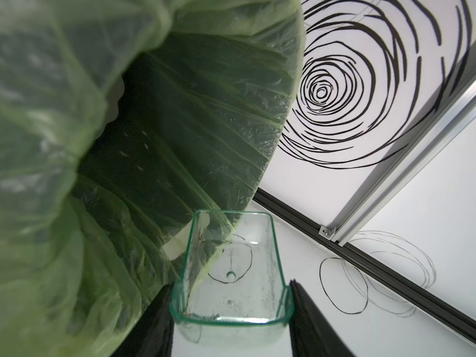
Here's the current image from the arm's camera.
[request] what move, relative to the hand itself, reaches the green bin bag seen at [54, 190]
Roughly is fine. Say it as you would aloud.
[reply] Thirty-nine millimetres left, then sixty-six millimetres up, then twenty-five millimetres back.
